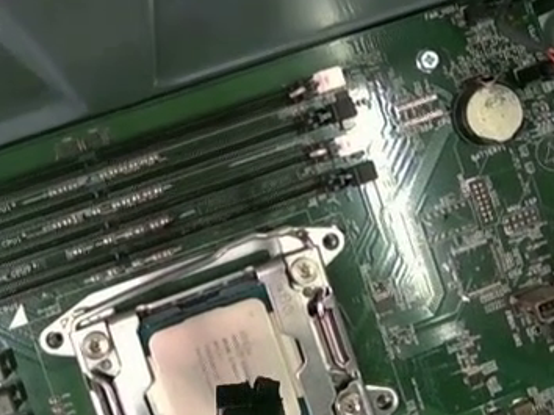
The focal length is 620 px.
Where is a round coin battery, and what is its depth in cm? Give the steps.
Pixel: (490, 111)
Edges: (452, 105), (524, 119)
Apparent size = sqrt((524 - 452)**2 + (119 - 105)**2) = 73 px
True size ~ 2.4 cm
Distance from the camera = focal length * true size / apparent size = 620 * 2.4 / 73 = 20.4 cm
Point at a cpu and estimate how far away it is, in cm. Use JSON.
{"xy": [213, 362], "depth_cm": 19.3}
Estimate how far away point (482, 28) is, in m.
0.21
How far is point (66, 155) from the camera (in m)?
0.20
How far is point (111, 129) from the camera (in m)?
0.20
